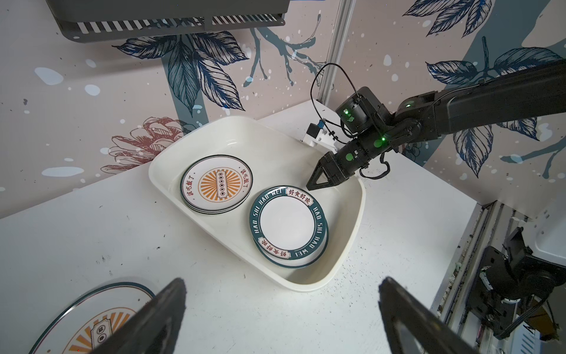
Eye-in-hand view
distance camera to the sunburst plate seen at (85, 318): 333 millimeters
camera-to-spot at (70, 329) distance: 323 millimeters
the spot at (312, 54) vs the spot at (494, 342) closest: the spot at (494, 342)
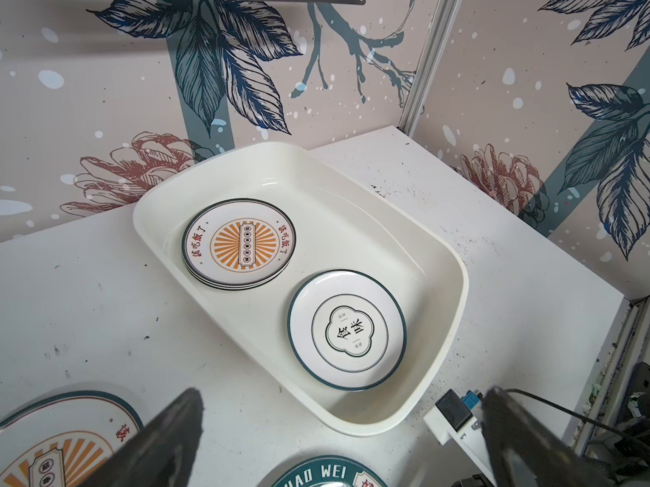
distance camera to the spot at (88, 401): 352 millimeters
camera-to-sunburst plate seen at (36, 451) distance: 319 millimeters
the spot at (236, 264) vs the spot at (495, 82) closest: the spot at (236, 264)
